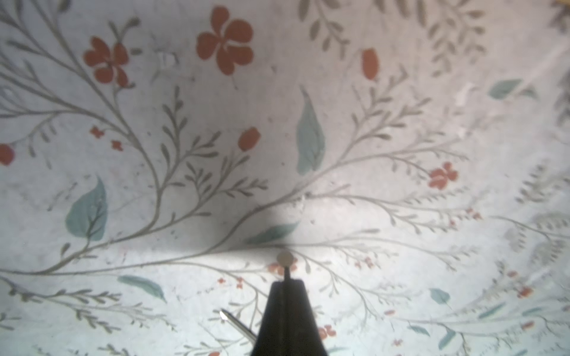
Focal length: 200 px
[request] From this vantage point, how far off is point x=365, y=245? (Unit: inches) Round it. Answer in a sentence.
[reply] From the viewpoint of this photo, point x=365, y=245 is 4 in away.
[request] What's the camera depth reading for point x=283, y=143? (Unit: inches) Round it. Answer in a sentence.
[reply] Point x=283, y=143 has a depth from the camera of 3 in.
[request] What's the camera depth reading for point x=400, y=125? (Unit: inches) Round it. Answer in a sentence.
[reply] Looking through the camera, point x=400, y=125 is about 3 in away.
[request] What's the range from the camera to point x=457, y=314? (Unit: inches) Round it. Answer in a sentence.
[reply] Point x=457, y=314 sits 6 in from the camera.
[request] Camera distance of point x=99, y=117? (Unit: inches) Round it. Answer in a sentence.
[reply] Point x=99, y=117 is at a depth of 3 in.
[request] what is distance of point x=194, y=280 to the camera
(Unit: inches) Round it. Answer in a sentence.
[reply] The estimated depth of point x=194, y=280 from the camera is 4 in.
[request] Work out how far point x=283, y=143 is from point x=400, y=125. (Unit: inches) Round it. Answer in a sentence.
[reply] The direct distance between point x=283, y=143 and point x=400, y=125 works out to 2 in.
